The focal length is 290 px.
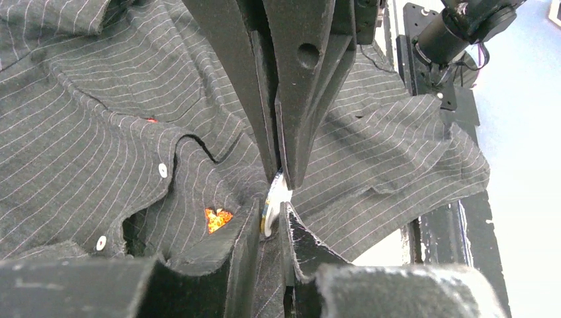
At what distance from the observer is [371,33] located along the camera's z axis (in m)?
0.128

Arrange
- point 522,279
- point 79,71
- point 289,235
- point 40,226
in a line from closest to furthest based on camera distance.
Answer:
point 289,235 → point 40,226 → point 79,71 → point 522,279

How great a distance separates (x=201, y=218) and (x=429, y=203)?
265mm

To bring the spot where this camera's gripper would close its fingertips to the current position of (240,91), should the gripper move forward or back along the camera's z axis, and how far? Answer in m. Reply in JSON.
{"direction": "back", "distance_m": 0.038}

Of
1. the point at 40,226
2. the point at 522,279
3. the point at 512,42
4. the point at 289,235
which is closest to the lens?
the point at 289,235

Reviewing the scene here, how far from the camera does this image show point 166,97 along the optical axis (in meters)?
0.295

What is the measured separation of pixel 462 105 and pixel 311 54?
429 mm

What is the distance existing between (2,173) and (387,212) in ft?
1.182

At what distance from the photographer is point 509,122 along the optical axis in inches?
17.52

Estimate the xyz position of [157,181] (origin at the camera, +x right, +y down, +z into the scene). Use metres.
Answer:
(-0.111, 0.019, 0.250)

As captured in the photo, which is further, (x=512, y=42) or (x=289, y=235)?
(x=512, y=42)

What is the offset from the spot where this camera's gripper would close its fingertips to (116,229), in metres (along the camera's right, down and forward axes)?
(-0.126, 0.030, 0.076)

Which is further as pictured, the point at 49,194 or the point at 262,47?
the point at 49,194

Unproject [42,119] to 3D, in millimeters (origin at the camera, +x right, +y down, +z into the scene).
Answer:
(-217, -36, 253)

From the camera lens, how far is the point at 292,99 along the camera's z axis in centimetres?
10.3

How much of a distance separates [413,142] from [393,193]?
6.2cm

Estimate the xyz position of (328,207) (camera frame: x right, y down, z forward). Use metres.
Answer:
(0.047, 0.050, 0.303)

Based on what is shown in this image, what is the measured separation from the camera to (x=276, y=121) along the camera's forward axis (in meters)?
0.117

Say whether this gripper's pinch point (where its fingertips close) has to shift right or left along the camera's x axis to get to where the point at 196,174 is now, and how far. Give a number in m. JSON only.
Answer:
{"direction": "left", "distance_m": 0.074}

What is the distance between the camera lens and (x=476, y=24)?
34.8cm

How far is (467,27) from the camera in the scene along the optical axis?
35.9 centimetres

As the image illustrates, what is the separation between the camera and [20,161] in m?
0.236

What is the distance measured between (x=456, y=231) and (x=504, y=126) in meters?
0.214

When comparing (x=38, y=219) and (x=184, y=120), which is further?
(x=184, y=120)

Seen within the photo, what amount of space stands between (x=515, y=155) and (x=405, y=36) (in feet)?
0.799

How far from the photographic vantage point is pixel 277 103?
0.357 feet

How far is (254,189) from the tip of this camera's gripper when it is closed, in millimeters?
117
